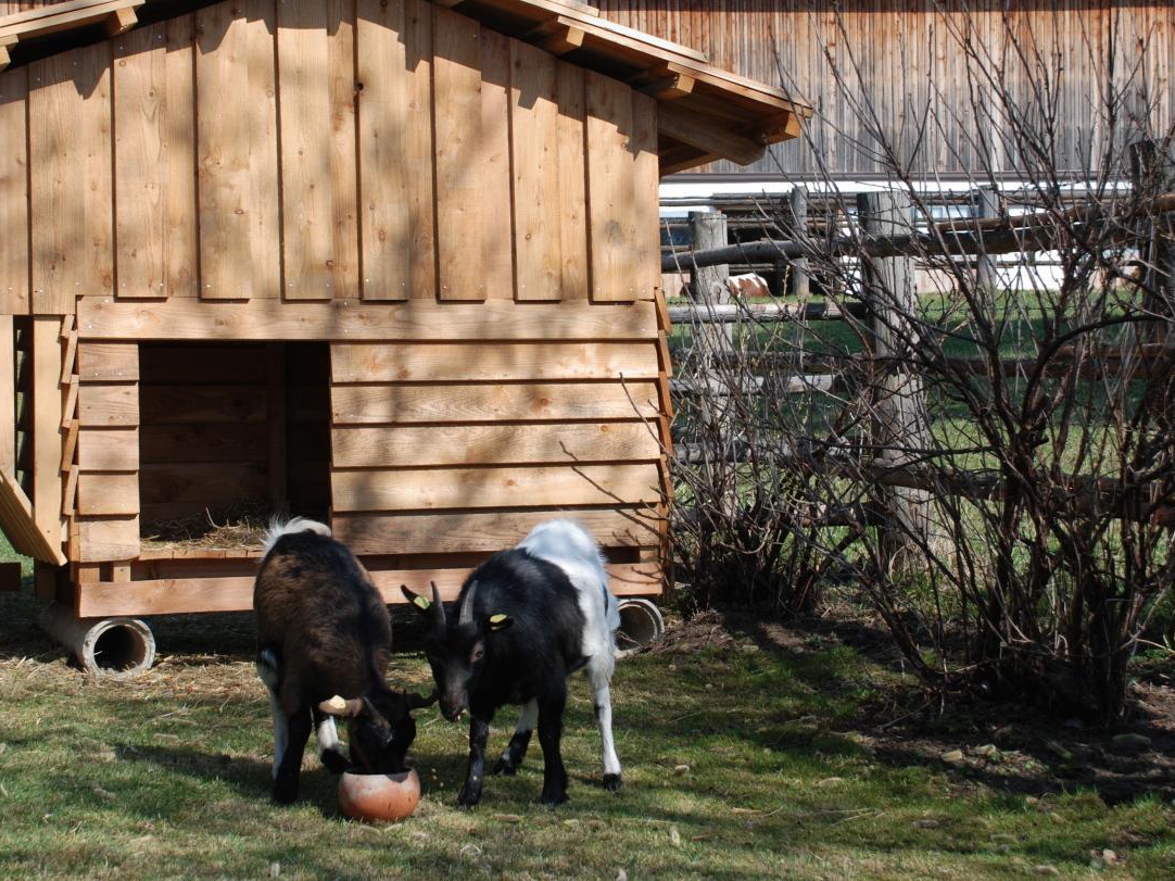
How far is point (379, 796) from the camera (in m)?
5.883
